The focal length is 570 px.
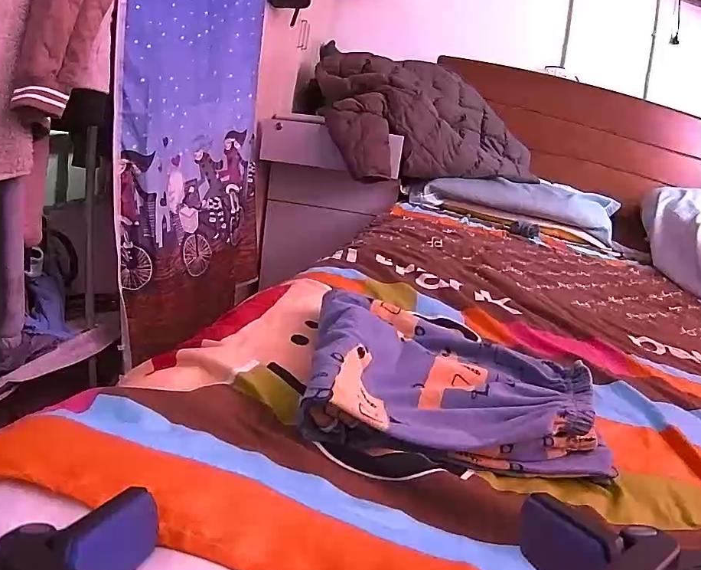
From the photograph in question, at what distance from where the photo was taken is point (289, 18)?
65.50 inches

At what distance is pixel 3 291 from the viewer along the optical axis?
793 millimetres

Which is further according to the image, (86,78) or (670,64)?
(670,64)

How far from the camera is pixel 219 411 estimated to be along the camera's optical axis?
304mm

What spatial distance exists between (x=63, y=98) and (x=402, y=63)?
4.923 ft

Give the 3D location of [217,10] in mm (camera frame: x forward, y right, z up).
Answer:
(1119, -282, 609)

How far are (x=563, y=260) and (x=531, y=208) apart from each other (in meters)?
0.443

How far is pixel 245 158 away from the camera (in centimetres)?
128.4

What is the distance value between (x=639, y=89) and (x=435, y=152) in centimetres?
99.2

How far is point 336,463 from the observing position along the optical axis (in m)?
0.291

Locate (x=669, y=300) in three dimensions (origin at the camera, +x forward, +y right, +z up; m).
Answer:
(1.049, 0.661, -0.015)

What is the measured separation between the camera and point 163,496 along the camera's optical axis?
0.188m

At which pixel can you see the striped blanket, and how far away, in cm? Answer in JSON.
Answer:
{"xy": [255, 502], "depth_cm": 19.4}

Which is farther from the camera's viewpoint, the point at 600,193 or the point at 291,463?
the point at 600,193

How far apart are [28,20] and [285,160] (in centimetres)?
104.6

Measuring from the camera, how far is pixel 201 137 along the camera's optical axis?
1.143 meters

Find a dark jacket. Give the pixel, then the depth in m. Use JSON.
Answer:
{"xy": [416, 119], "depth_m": 1.606}

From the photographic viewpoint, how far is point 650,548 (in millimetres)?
79

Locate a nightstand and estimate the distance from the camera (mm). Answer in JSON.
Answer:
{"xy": [317, 181], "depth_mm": 1707}

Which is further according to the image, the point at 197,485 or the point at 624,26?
the point at 624,26
